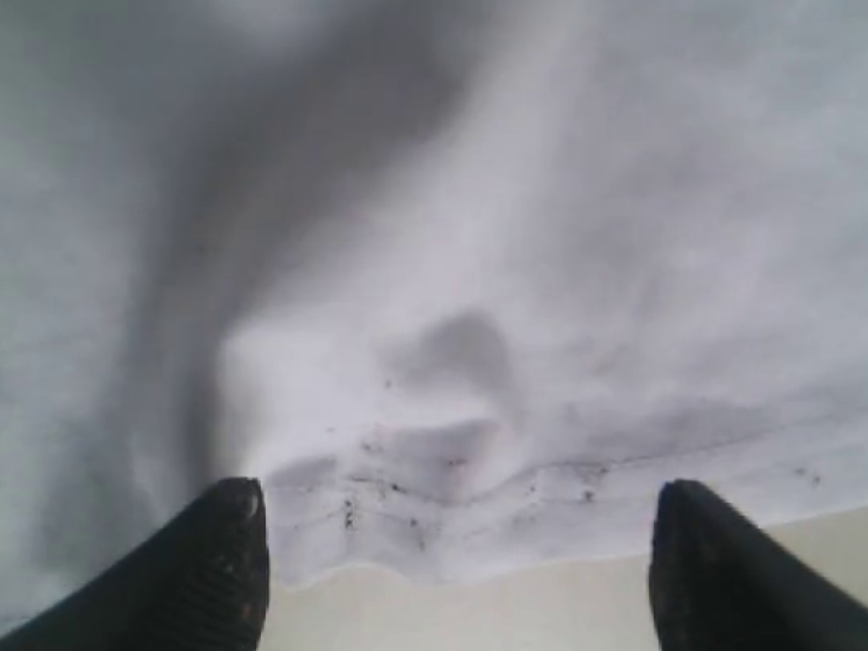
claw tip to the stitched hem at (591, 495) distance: 0.04 meters.
